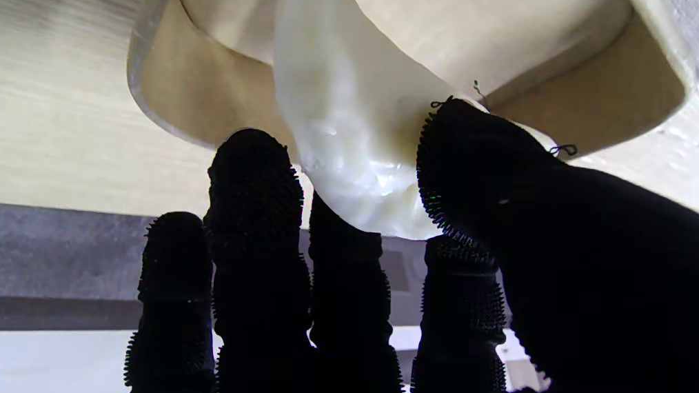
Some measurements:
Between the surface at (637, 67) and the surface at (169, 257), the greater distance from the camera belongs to the surface at (637, 67).
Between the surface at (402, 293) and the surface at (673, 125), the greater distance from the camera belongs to the surface at (402, 293).
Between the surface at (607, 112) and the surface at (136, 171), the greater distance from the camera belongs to the surface at (136, 171).
